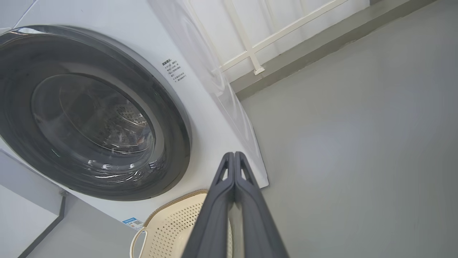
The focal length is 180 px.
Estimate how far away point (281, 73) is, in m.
1.08
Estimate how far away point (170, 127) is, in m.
0.37
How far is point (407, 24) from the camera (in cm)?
88.5
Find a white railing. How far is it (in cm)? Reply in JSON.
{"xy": [252, 48], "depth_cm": 99.4}
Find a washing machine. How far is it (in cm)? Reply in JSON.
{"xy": [124, 120], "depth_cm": 45.7}
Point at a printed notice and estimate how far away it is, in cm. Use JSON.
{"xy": [174, 69], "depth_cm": 34.8}
